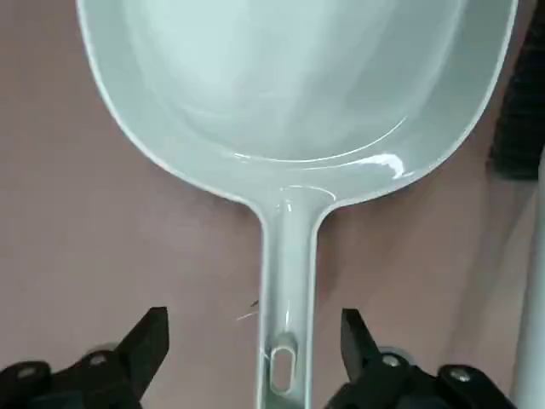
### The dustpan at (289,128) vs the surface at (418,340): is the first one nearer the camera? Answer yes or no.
yes

